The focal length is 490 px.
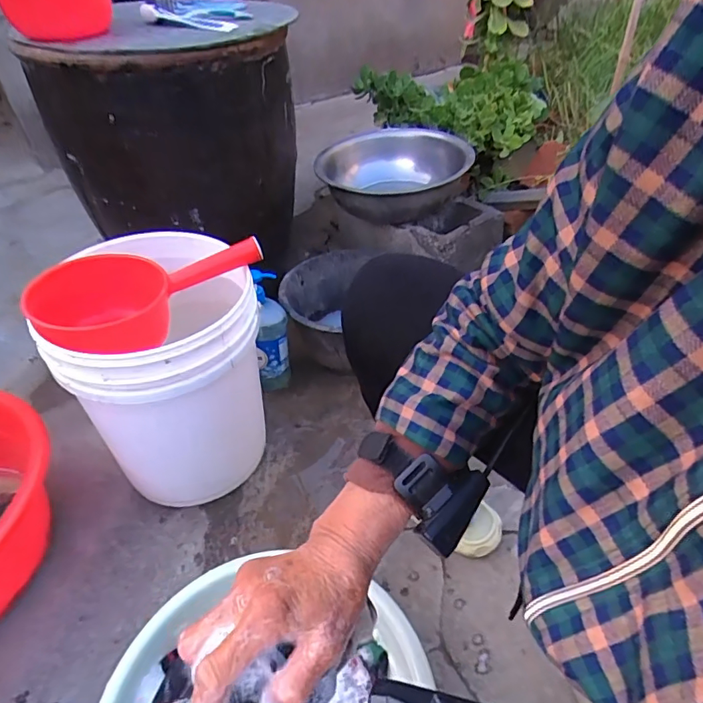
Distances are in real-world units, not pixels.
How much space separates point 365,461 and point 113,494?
667mm

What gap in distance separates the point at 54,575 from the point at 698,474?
0.881 m

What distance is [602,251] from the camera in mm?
235

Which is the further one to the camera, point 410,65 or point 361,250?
point 410,65

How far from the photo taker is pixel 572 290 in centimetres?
26.3

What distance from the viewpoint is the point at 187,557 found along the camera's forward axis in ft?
2.539

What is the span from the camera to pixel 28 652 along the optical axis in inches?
26.55

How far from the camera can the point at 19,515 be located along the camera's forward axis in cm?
68.0

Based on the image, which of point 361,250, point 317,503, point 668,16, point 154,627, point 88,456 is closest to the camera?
point 154,627

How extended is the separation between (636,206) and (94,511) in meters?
0.908

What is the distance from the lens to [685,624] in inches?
7.51

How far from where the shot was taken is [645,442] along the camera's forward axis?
22.1 cm

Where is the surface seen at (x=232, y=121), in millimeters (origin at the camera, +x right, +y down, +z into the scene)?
(-213, -412, 877)

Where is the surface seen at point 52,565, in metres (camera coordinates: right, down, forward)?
(-0.473, 0.338, 0.771)

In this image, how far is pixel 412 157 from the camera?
118.1 centimetres

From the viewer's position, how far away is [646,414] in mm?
216

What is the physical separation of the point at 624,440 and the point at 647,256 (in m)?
0.084

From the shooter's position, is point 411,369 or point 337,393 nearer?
point 411,369

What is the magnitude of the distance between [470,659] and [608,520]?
50.8 centimetres

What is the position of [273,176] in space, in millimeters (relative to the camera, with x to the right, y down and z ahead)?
(-162, -362, 1012)

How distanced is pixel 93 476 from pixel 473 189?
109.2 centimetres

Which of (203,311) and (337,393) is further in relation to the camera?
(337,393)

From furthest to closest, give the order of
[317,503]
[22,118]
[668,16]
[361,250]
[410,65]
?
[410,65], [22,118], [668,16], [361,250], [317,503]
